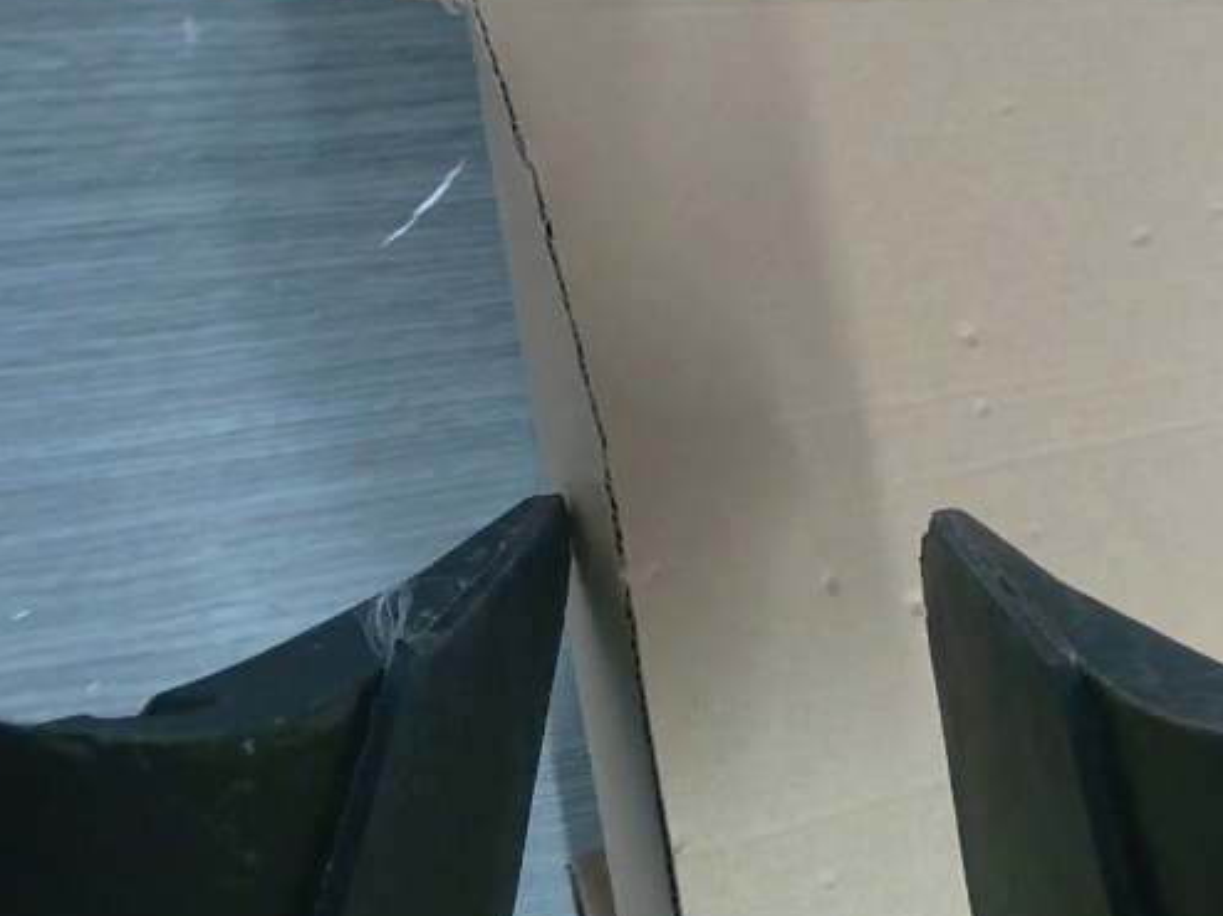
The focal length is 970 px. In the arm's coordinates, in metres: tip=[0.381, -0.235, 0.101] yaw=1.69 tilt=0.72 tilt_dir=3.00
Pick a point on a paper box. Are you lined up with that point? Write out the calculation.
Paper box: pixel (1055, 169)
Going straight down, the gripper lands at: (685, 442)
Gap right in the image ~ 0.087 m
Gap up in the image ~ 0.057 m
Image right, in the arm's axes = (cos(yaw), sin(yaw)) = (cos(1.69), sin(1.69)) = (-0.119, 0.993)
Image up, in the arm's axes = (-sin(yaw), cos(yaw)) = (-0.993, -0.119)
Move = gap right * image right + gap up * image up = 0.087 * (-0.119, 0.993) + 0.057 * (-0.993, -0.119) = (-0.067, 0.080) m
New position = tip + move = (0.381, -0.235) + (-0.067, 0.080) = (0.314, -0.155) m
Length of the move = sqrt((-0.067)**2 + 0.080**2) = 0.104 m
Lined up (within 0.02 m)? 0.104 >= 0.02, so no
